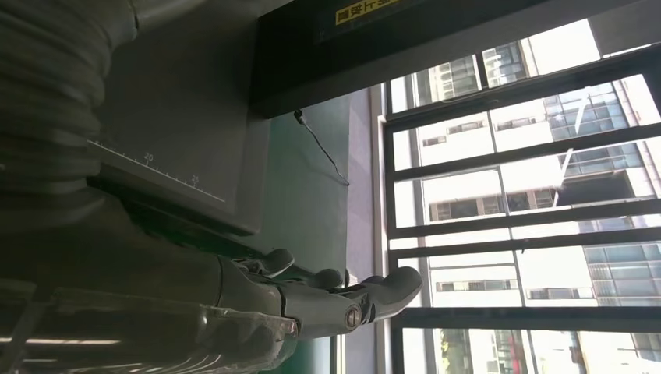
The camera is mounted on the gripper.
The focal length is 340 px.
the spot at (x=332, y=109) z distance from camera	2.1 feet
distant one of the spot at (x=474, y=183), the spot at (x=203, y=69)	the spot at (x=474, y=183)
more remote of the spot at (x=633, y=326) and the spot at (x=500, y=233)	the spot at (x=500, y=233)
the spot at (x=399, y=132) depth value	8.9 feet
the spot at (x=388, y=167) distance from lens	8.4 feet
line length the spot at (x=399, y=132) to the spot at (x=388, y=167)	1.2 feet
